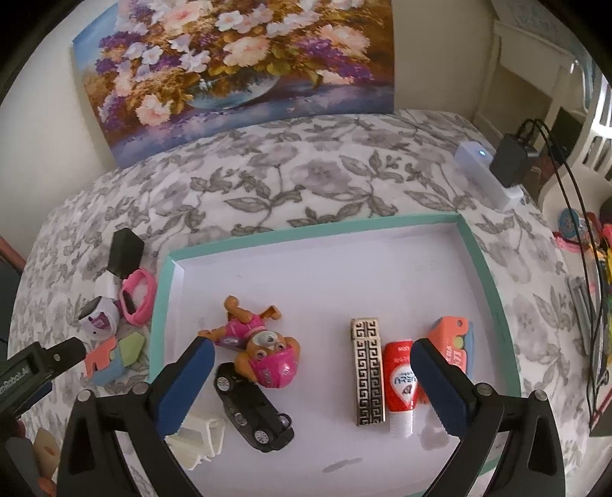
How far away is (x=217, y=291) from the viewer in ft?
0.685

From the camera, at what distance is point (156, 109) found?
29.5 cm

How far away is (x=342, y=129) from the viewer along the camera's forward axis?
324 mm

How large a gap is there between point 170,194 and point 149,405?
1.060ft

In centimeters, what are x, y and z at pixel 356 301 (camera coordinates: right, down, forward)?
(3.9, 2.7, 19.3)

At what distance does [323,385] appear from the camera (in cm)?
16.4

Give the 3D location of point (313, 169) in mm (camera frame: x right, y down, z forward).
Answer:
(4, -126, 278)

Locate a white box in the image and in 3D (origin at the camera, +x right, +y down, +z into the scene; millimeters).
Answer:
(485, 172), at (237, -131, 232)

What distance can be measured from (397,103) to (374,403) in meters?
0.520

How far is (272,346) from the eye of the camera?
0.495 feet

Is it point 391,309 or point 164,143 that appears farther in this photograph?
point 164,143

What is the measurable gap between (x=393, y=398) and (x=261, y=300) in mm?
135

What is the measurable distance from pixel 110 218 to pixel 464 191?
1.824ft

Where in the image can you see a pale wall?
(49, 126)

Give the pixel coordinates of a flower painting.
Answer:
[236, 72]

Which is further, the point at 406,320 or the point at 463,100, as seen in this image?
the point at 463,100

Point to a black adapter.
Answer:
(510, 161)

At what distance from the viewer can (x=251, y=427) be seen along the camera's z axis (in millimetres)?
125

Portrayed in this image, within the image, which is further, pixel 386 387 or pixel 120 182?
pixel 120 182

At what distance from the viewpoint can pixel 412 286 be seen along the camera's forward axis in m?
0.194

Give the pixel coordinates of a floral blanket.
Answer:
[306, 179]

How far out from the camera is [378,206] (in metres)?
0.243
